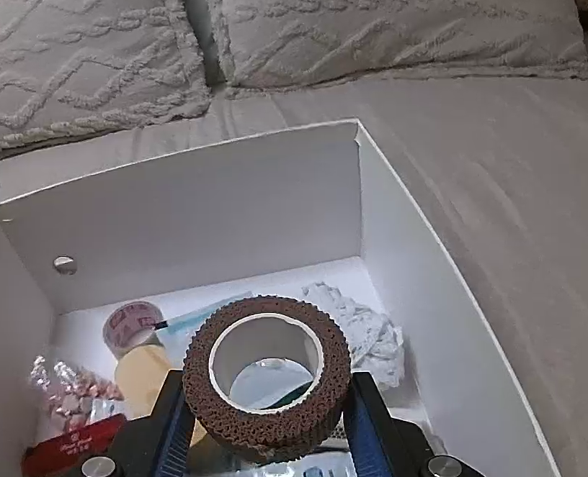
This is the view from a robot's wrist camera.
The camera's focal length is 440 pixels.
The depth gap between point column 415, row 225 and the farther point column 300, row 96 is 42 centimetres.
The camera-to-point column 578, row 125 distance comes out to 51 centimetres.
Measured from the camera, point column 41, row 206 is 27 centimetres away.
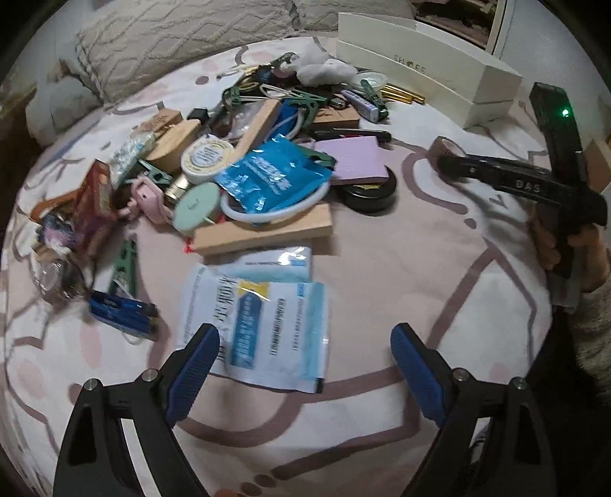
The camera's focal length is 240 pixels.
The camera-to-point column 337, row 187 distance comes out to 18 centimetres.
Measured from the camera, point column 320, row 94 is 23 centimetres away.
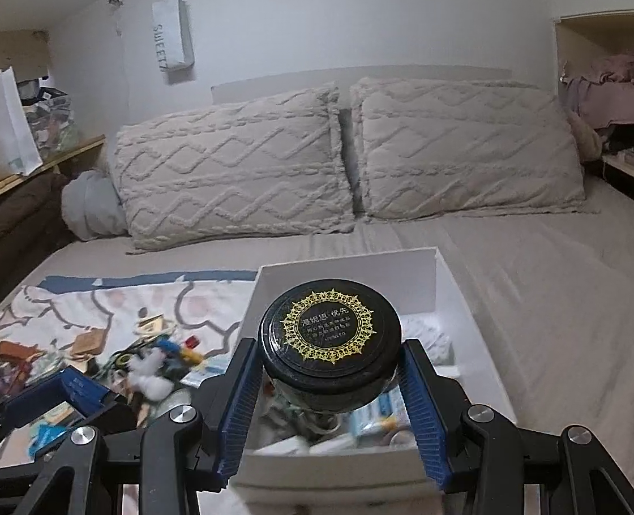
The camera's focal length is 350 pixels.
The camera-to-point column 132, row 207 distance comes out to 89 centimetres.
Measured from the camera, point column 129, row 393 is 43 centimetres away.
